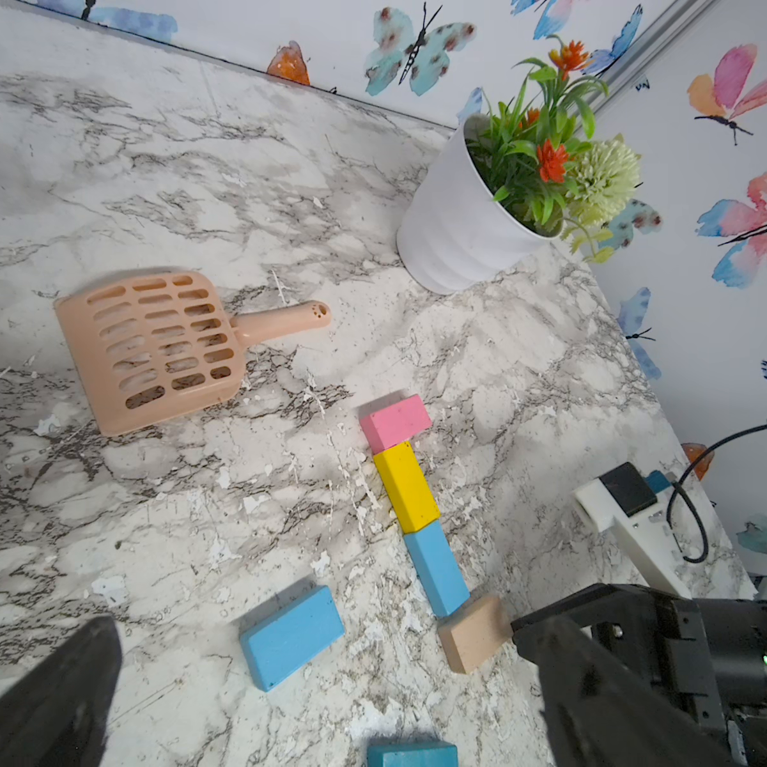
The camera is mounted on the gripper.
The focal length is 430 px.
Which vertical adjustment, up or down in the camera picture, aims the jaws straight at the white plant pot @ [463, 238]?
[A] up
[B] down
A
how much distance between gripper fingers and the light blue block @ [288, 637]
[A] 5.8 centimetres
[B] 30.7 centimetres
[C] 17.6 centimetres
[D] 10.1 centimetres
C
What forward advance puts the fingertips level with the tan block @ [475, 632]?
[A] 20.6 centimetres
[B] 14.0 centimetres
B
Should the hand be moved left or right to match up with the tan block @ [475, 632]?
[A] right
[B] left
A
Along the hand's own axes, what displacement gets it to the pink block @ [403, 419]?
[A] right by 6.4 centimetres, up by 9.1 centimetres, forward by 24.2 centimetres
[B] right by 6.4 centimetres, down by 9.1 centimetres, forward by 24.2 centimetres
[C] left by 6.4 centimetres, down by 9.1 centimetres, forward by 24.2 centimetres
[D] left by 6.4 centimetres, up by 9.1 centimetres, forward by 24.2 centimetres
B
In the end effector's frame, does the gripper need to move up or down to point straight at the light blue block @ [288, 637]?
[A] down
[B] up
A
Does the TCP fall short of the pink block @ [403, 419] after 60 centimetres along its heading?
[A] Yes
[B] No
B
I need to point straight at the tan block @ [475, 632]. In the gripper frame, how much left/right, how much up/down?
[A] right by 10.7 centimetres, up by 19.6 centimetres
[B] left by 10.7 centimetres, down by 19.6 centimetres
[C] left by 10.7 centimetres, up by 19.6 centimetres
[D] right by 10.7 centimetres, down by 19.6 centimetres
D
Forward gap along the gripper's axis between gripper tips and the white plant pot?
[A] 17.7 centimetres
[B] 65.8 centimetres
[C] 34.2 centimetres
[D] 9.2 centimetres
C
